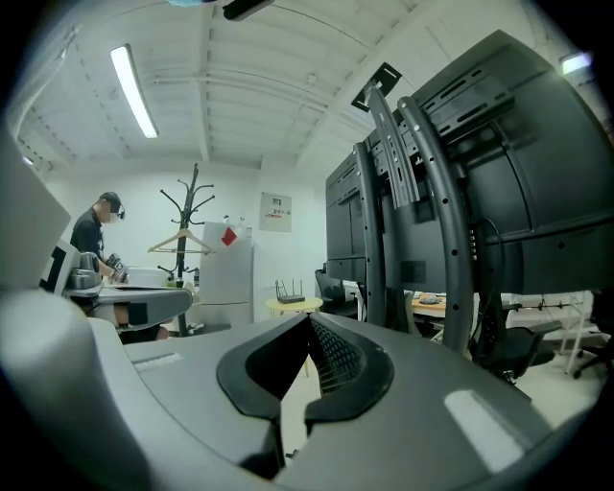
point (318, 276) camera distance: 2.16 m.
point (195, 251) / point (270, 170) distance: 1.78 m.
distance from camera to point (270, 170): 2.10 m.
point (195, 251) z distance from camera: 0.79 m.
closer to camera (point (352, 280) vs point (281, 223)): Point (352, 280).
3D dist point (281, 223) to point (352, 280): 1.62 m.
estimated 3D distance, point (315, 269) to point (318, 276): 0.11 m.
